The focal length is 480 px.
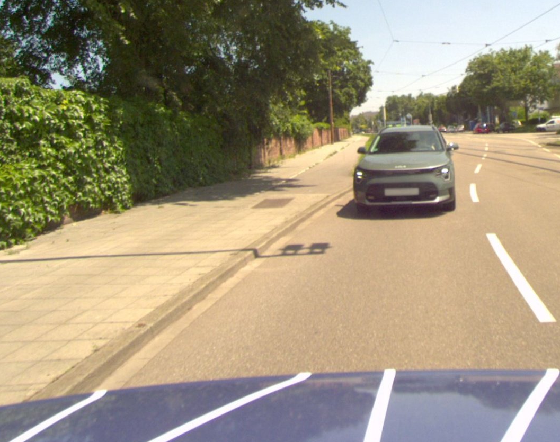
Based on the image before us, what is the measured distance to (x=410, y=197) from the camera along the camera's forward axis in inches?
305

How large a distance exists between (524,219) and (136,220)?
7.17 m

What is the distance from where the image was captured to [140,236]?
341 inches

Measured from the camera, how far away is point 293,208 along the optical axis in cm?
1046

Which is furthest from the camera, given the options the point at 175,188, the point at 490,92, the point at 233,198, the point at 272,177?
the point at 490,92

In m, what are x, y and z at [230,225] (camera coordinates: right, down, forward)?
(-0.74, 0.03, 8.95)

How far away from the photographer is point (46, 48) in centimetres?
1872

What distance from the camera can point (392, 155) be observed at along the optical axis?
944cm

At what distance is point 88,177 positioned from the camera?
9524mm

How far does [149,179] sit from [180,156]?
1.86 m

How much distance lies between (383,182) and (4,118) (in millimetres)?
5454

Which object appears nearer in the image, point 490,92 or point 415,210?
point 415,210

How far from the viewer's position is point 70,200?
9.32 metres

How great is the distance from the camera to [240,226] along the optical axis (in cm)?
875

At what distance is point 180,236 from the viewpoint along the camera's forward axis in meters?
8.34

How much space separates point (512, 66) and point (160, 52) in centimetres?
5973

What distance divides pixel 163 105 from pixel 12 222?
248 inches

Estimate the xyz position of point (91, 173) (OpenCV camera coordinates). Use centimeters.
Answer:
(-315, -91, 947)

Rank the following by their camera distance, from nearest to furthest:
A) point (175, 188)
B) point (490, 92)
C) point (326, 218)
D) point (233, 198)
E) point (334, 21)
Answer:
point (326, 218)
point (233, 198)
point (175, 188)
point (334, 21)
point (490, 92)

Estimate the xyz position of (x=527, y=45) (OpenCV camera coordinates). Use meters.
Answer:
(34.06, -23.67, 58.03)

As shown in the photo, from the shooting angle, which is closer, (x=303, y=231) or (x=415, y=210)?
(x=303, y=231)

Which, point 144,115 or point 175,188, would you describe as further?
point 175,188

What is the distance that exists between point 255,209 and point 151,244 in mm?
2871
